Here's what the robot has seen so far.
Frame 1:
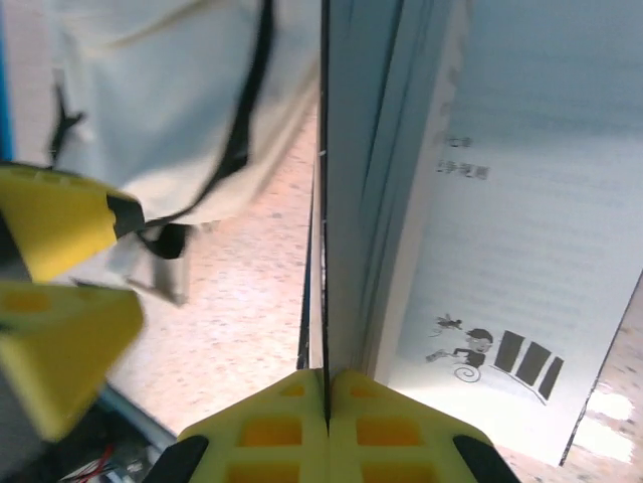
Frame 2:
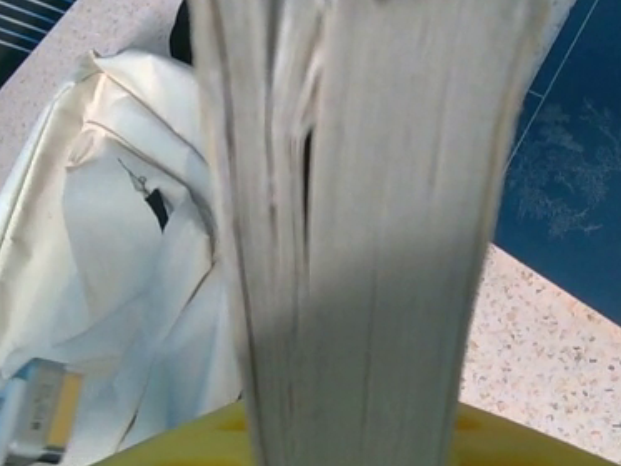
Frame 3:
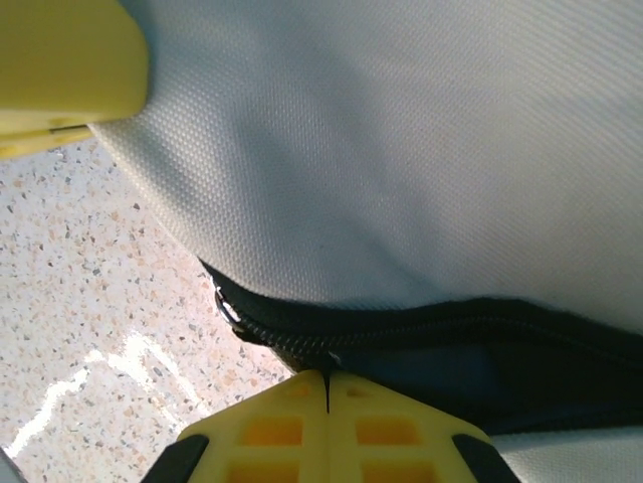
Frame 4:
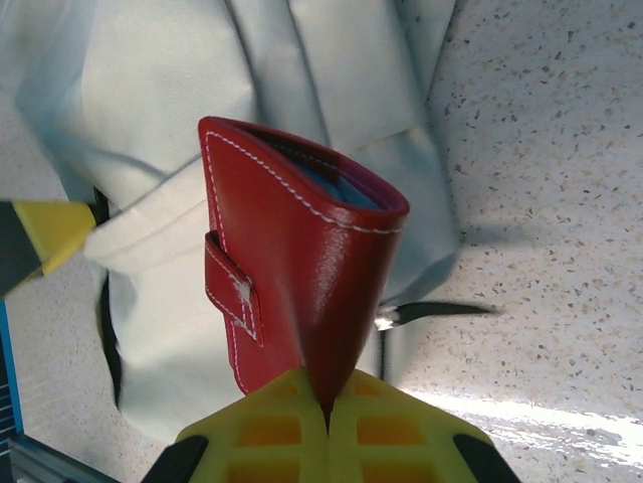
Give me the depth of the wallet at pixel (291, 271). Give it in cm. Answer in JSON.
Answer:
{"value_cm": 8.1}
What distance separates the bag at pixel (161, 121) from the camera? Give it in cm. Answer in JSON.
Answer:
{"value_cm": 22.3}
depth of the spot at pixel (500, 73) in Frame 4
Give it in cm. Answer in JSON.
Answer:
{"value_cm": 19.4}
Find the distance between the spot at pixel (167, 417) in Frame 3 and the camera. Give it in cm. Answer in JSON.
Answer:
{"value_cm": 15.7}
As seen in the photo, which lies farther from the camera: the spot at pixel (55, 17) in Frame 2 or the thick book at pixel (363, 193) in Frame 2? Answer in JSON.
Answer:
{"value": "spot at pixel (55, 17) in Frame 2"}
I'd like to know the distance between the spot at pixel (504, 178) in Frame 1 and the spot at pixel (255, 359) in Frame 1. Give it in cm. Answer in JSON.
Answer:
{"value_cm": 23.0}
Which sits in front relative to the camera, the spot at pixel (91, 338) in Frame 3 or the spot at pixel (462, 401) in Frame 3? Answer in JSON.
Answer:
{"value": "spot at pixel (462, 401) in Frame 3"}
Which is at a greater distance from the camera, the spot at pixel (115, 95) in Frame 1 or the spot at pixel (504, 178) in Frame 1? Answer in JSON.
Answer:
{"value": "spot at pixel (115, 95) in Frame 1"}
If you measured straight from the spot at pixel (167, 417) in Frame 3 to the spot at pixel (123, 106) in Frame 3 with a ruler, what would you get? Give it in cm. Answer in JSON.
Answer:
{"value_cm": 13.3}
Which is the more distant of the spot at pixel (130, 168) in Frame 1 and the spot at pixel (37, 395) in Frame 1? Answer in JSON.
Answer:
{"value": "spot at pixel (130, 168) in Frame 1"}
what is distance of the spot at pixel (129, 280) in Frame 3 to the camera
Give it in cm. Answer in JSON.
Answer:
{"value_cm": 15.3}
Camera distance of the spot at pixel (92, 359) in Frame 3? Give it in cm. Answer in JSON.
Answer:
{"value_cm": 16.6}
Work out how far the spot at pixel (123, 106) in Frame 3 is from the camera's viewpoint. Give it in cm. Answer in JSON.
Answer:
{"value_cm": 6.7}
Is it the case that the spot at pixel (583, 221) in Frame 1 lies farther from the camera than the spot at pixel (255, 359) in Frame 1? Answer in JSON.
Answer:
{"value": false}
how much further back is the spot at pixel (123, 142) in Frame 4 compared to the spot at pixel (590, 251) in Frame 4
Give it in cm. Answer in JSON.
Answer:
{"value_cm": 5.8}
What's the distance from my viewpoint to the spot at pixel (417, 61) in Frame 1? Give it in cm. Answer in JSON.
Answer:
{"value_cm": 19.5}
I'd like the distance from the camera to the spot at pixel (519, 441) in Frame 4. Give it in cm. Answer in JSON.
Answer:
{"value_cm": 20.5}
